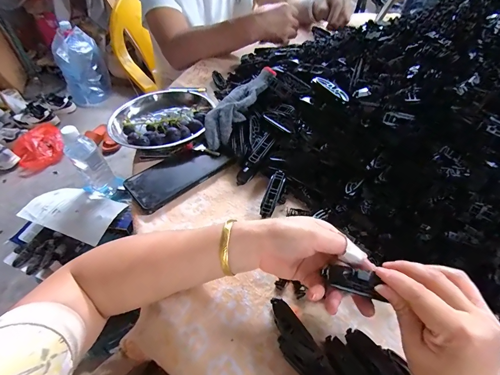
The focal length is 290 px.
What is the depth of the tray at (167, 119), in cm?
51.7
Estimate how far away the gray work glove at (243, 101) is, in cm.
48.8
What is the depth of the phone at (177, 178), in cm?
44.9
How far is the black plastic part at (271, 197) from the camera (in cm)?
40.3
